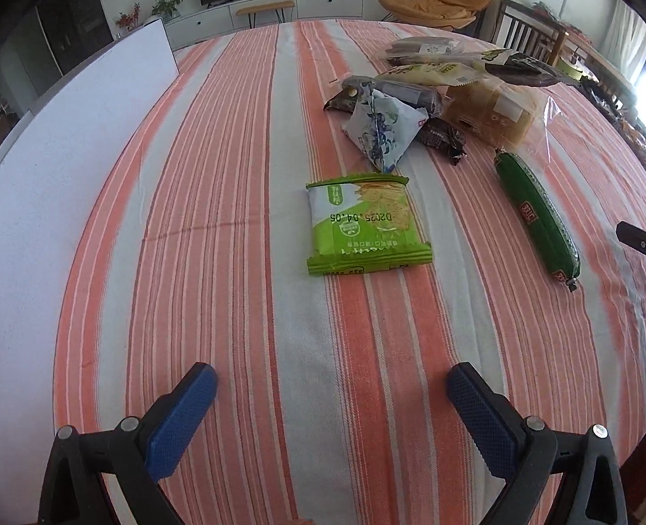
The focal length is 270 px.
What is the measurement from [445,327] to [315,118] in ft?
0.577

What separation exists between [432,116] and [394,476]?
20.9 cm

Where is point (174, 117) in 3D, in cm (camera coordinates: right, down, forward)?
(-16.3, -16.2, 23.7)

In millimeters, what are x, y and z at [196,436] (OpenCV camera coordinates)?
(-62, 82, 101)

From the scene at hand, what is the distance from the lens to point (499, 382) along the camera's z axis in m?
0.099

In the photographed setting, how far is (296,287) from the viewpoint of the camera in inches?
5.15

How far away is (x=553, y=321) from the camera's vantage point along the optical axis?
0.349ft

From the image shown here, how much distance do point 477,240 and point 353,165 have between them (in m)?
0.087

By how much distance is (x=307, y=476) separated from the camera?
0.090 meters

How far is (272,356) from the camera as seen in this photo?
0.117 m

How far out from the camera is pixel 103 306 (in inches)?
5.48

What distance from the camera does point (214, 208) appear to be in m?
0.161

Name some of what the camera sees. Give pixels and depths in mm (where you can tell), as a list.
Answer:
- white cardboard box wall [38, 195]
- green cracker packet [365, 227]: 129 mm
- green sausage stick [535, 211]: 127 mm
- white-blue pouch [381, 130]: 145 mm

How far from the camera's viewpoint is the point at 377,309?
12.2 cm

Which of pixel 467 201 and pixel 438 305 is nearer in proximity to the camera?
pixel 438 305

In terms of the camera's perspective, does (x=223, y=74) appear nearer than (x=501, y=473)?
No

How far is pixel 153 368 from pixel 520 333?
7.59 inches

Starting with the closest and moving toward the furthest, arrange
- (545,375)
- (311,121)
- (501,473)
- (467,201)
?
1. (501,473)
2. (545,375)
3. (467,201)
4. (311,121)
